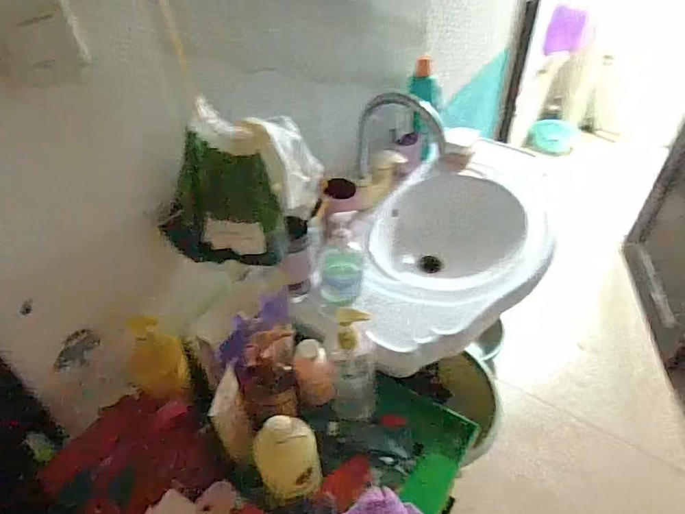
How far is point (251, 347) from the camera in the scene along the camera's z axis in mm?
705

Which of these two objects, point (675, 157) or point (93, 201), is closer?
point (93, 201)

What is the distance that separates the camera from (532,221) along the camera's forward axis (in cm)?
106.3

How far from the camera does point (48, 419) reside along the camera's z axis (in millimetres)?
651

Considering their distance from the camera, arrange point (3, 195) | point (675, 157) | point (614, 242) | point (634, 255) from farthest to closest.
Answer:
point (614, 242) > point (634, 255) > point (675, 157) > point (3, 195)

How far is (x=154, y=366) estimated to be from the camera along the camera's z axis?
72.5 centimetres

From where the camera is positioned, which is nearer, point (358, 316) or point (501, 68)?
point (358, 316)

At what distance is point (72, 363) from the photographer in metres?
0.682

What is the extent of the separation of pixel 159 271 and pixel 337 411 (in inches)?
14.51

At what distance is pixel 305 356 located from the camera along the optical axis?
0.812 meters

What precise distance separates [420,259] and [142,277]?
0.673m

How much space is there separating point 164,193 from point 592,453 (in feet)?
4.646

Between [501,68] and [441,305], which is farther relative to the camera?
[501,68]

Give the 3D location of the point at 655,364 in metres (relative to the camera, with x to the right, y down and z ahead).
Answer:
(1.022, 0.350, 1.595)

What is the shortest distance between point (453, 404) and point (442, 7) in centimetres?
100.8

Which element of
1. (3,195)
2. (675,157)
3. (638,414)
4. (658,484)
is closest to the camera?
(3,195)

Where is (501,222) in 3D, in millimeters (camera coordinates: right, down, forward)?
(389, -85, 1199)

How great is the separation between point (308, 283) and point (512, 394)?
102.7cm

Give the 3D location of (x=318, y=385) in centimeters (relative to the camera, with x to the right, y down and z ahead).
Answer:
(-3.9, 21.4, 81.6)

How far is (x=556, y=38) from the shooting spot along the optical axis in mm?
2197

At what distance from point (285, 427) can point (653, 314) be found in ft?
5.241

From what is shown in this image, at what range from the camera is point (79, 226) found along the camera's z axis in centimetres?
67.5

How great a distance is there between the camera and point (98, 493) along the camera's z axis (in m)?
0.664
